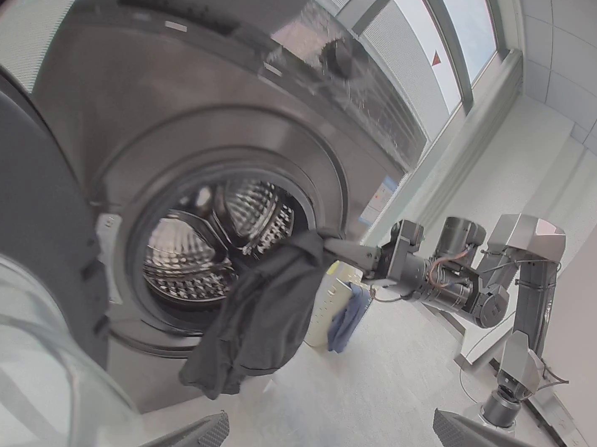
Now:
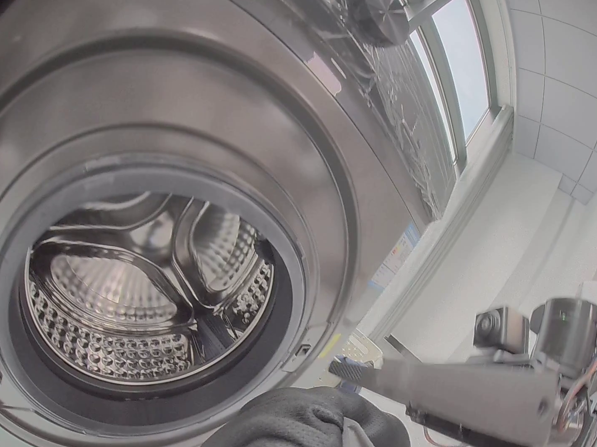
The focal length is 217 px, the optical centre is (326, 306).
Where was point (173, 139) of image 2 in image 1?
[243, 153]
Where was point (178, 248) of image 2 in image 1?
[216, 205]
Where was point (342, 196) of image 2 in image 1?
[334, 168]
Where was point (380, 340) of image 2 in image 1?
hidden
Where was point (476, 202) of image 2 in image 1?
[484, 144]
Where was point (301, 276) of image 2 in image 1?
[312, 217]
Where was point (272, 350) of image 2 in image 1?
hidden
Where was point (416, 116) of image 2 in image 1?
[380, 110]
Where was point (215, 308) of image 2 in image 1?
[244, 248]
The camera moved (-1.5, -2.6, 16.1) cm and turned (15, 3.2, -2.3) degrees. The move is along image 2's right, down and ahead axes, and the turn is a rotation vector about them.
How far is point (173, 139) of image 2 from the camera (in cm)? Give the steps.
Same point in image 1: (243, 153)
Lens distortion: too large to triangulate
Estimated depth ≈ 9.2 cm
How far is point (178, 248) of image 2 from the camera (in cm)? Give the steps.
Same point in image 1: (216, 205)
Lens distortion: too large to triangulate
Estimated depth ≈ 37.7 cm
